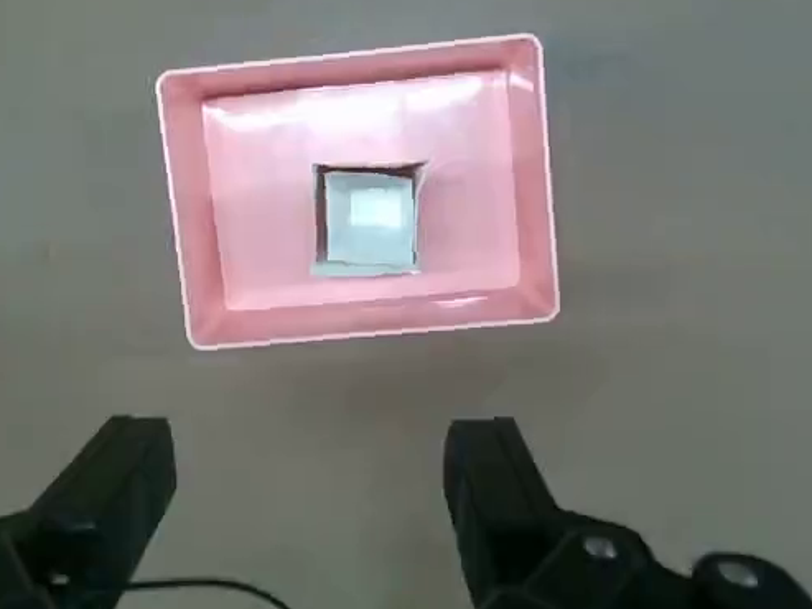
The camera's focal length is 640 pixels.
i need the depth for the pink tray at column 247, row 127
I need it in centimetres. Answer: about 63.0 centimetres
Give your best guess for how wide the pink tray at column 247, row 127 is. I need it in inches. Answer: about 12.7 inches
